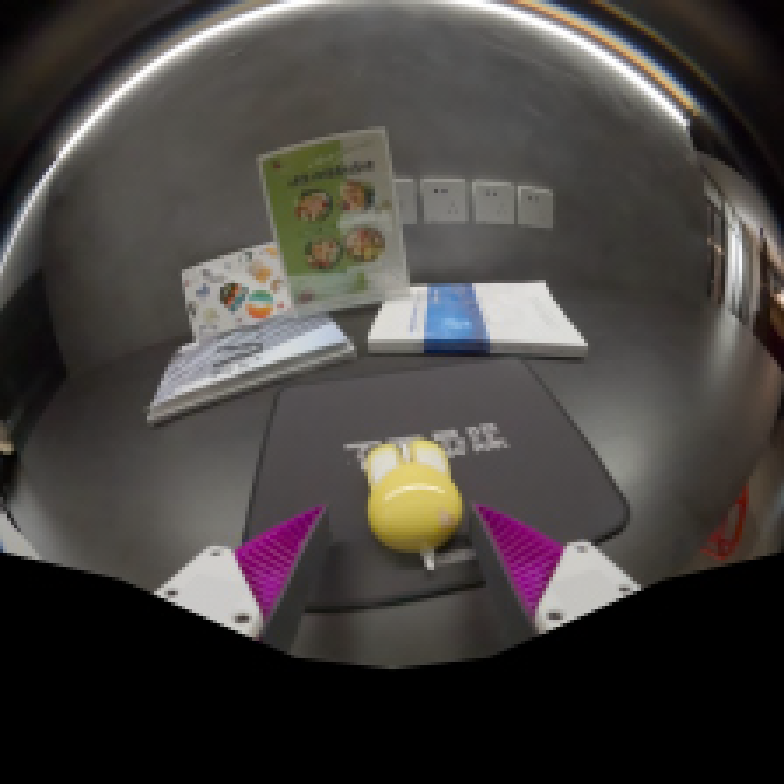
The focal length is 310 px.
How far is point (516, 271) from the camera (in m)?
0.589
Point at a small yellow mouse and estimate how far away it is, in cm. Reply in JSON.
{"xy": [414, 505], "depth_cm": 16.6}
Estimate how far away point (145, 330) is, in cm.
54.6
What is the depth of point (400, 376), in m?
0.350
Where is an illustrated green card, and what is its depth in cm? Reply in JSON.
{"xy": [330, 201], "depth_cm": 41.7}
